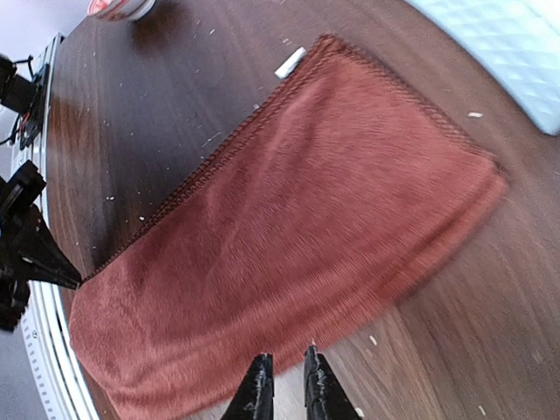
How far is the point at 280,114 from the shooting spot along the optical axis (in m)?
0.204

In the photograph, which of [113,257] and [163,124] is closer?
[113,257]

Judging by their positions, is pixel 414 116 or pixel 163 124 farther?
pixel 163 124

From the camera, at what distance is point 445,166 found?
0.166 metres

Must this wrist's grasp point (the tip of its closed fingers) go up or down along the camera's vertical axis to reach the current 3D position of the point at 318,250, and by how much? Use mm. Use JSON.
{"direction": "up", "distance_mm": 29}

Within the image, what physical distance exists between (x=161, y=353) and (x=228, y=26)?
11.70 inches

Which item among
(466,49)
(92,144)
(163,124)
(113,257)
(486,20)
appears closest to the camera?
(486,20)

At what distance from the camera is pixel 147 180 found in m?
0.238

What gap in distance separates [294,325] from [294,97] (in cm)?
15.6

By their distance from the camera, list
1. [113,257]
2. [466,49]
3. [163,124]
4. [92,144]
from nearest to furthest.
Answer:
[466,49] < [113,257] < [163,124] < [92,144]

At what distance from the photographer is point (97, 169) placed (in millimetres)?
268

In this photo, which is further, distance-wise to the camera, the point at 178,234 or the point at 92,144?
the point at 92,144

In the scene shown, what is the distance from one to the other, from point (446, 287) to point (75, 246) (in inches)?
12.98

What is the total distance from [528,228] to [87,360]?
13.73 inches

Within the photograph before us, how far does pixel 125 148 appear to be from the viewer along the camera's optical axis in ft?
0.848

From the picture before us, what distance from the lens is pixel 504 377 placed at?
0.125 m

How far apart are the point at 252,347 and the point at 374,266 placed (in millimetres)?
92

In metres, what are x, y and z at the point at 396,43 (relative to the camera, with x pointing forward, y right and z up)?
(0.194, 0.087, 0.128)

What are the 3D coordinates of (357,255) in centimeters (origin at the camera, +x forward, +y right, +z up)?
(17.2, 4.3, -2.8)

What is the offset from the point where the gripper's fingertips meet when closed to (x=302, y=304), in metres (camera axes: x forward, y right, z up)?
(0.082, 0.009, -0.004)

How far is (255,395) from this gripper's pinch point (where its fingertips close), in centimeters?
2.8

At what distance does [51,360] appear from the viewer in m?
0.239

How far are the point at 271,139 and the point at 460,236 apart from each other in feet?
0.454

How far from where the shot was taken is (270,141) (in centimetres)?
20.1

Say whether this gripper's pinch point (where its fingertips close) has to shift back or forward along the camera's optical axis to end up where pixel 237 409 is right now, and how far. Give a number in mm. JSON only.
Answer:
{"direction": "back", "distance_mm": 31}

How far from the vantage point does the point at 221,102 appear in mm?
231

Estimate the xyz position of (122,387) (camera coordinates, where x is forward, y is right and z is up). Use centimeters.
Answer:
(19.1, -13.5, -15.0)
